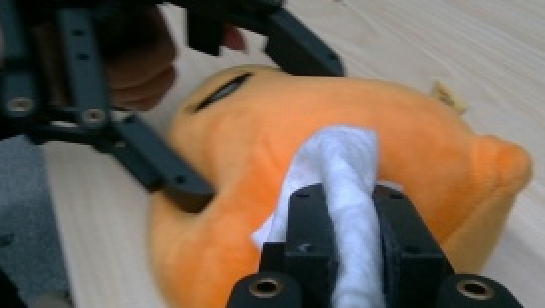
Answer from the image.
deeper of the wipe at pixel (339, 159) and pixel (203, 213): Pixel (203, 213).
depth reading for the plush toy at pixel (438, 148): 110 mm.
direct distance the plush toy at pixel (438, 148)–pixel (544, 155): 142 mm.
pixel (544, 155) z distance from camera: 213 mm.
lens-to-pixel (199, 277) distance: 107 mm.
